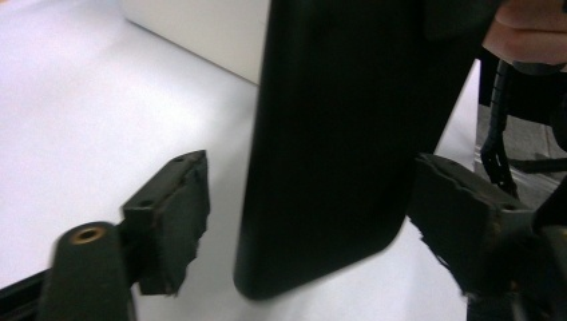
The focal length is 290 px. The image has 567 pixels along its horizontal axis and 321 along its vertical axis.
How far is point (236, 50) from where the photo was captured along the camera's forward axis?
261mm

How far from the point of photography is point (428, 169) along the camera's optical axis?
0.088m

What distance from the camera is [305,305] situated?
0.176 m

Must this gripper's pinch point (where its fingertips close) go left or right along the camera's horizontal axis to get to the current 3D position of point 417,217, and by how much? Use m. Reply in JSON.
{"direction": "right", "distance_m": 0.034}

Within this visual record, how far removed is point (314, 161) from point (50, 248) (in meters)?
0.179

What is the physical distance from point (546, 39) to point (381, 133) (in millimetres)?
126

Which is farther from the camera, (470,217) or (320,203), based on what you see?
(320,203)

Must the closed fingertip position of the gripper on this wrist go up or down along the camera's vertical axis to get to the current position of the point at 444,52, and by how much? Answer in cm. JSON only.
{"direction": "up", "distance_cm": 4.1}

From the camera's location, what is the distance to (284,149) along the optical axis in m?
0.078

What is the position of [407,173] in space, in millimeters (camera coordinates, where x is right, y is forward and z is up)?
(45, 105, -4)

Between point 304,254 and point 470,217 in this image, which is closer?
point 470,217

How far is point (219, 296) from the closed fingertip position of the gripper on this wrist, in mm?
104

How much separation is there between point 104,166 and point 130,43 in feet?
0.503

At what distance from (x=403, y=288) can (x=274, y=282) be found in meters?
0.129

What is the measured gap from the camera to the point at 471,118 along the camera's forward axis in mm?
311

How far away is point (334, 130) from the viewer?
8.5 cm

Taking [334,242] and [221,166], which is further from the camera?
[221,166]

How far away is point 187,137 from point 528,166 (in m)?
1.606

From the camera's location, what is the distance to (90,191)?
19.6cm

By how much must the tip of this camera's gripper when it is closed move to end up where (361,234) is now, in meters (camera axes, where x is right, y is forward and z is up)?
(0.022, 0.004, -0.022)

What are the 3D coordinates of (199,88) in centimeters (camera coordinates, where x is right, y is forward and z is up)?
(-7.8, 27.1, 6.7)

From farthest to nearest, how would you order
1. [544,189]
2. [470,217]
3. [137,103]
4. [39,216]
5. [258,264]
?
[544,189] → [137,103] → [39,216] → [258,264] → [470,217]

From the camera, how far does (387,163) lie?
4.10 inches

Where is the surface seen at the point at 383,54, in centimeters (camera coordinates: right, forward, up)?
(2.7, 7.9, 2.9)

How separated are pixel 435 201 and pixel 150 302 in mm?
159

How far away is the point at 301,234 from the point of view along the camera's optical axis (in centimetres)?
9.7

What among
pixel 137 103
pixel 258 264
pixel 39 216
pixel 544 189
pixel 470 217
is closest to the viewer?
pixel 470 217
